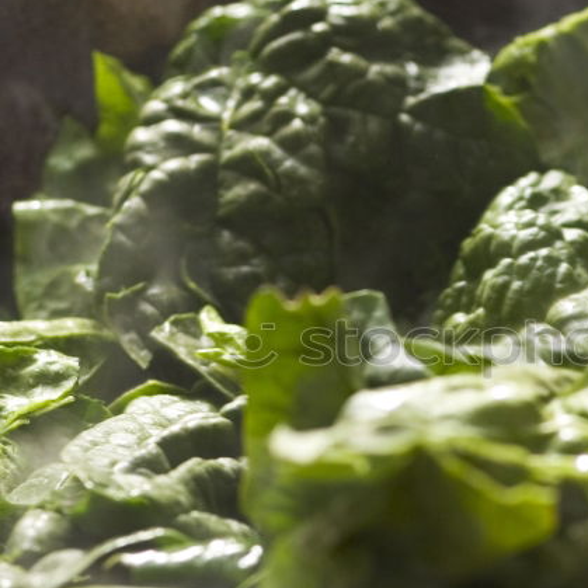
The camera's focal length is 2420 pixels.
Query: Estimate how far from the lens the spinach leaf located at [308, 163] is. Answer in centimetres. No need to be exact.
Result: Maybe 46 centimetres.
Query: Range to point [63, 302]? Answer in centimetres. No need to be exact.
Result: 47 centimetres, roughly.
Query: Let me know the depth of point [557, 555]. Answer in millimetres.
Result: It's about 332 millimetres away.
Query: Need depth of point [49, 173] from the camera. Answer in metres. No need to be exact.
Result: Close to 0.49 metres.
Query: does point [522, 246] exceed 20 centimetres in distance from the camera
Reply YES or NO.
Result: YES.
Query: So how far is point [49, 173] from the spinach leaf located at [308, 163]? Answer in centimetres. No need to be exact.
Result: The distance is about 6 centimetres.
